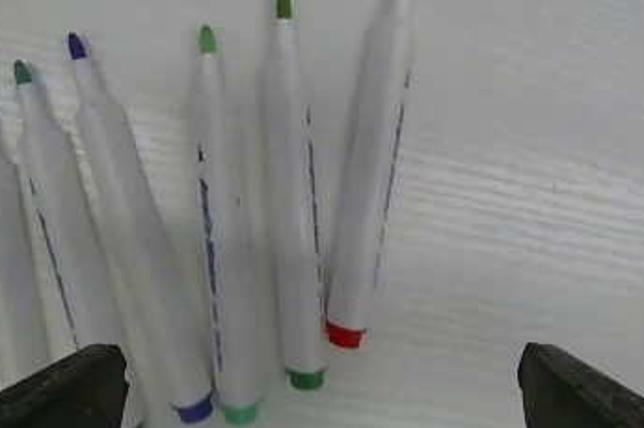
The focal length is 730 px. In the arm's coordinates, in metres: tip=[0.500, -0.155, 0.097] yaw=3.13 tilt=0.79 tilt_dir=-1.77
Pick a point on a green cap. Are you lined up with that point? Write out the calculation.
Green cap: pixel (304, 380)
Spot straight below the gripper: (287, 307)
Gap right in the picture ≈ 0.004 m
Gap up in the picture ≈ -0.023 m
Picture right, in the arm's axes = (cos(yaw), sin(yaw)) = (cos(3.13), sin(3.13)) = (-1.000, 0.012)
Picture up, in the arm's axes = (-sin(yaw), cos(yaw)) = (-0.012, -1.000)
Move = gap right × picture right + gap up × picture up = 0.004 × (-1.000, 0.012) + (-0.023) × (-0.012, -1.000) = (-0.004, 0.023) m
New position = tip + move = (0.500, -0.155) + (-0.004, 0.023) = (0.496, -0.132) m
Distance to move = √((-0.004)² + 0.023²) = 0.023 m
Lined up (within 0.02 m)? 0.023 ≥ 0.02, so no
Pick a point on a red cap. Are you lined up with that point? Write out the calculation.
Red cap: pixel (341, 337)
Spot straight below the gripper: (287, 307)
Gap right in the picture ≈ 0.016 m
Gap up in the picture ≈ -0.010 m
Picture right, in the arm's axes = (cos(yaw), sin(yaw)) = (cos(3.13), sin(3.13)) = (-1.000, 0.012)
Picture up, in the arm's axes = (-sin(yaw), cos(yaw)) = (-0.012, -1.000)
Move = gap right × picture right + gap up × picture up = 0.016 × (-1.000, 0.012) + (-0.010) × (-0.012, -1.000) = (-0.016, 0.010) m
New position = tip + move = (0.500, -0.155) + (-0.016, 0.010) = (0.484, -0.145) m
Distance to move = √((-0.016)² + 0.010²) = 0.019 m
Lined up (within 0.02 m)? 0.019 < 0.02, so yes
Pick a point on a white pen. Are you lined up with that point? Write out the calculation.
White pen: pixel (49, 155)
Spot straight below the gripper: (287, 307)
Gap right in the picture ≈ -0.065 m
Gap up in the picture ≈ 0.044 m
Picture right, in the arm's axes = (cos(yaw), sin(yaw)) = (cos(3.13), sin(3.13)) = (-1.000, 0.012)
Picture up, in the arm's axes = (-sin(yaw), cos(yaw)) = (-0.012, -1.000)
Move = gap right × picture right + gap up × picture up = -0.065 × (-1.000, 0.012) + 0.044 × (-0.012, -1.000) = (0.064, -0.045) m
New position = tip + move = (0.500, -0.155) + (0.064, -0.045) = (0.564, -0.200) m
Distance to move = √(0.064² + (-0.045)²) = 0.078 m
Lined up (within 0.02 m)? 0.078 ≥ 0.02, so no
